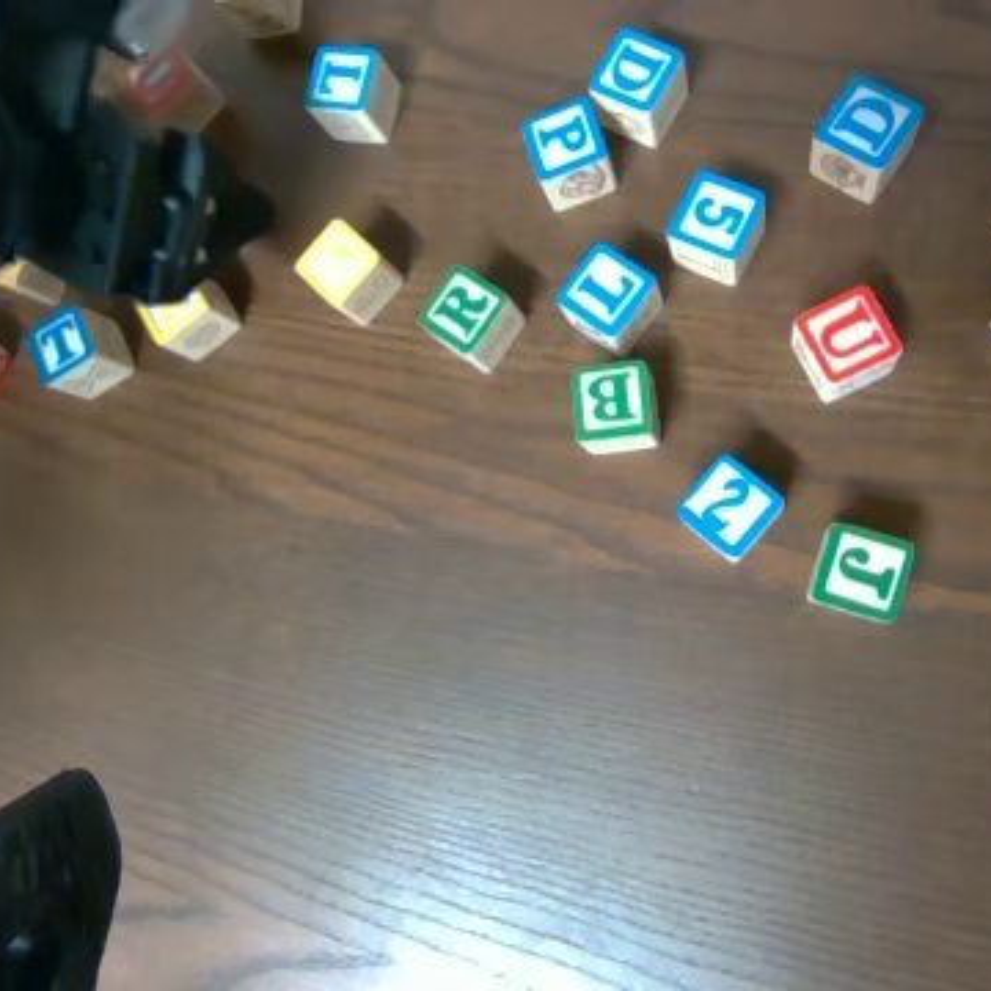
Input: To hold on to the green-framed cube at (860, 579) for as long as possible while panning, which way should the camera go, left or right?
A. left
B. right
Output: B
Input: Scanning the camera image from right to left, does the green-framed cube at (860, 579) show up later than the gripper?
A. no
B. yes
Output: A
